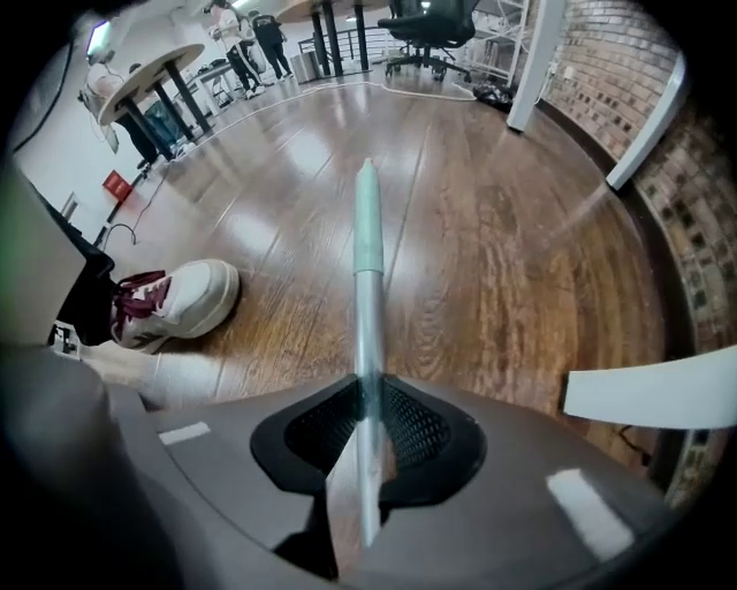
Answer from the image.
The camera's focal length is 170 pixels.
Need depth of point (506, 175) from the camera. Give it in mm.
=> 242 millimeters
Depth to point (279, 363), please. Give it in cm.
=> 16.6 centimeters
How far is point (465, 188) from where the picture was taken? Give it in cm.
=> 23.1 centimeters
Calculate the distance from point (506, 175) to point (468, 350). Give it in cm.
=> 33.0 centimeters
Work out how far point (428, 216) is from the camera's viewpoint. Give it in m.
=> 0.214 meters
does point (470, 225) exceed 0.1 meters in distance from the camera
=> yep
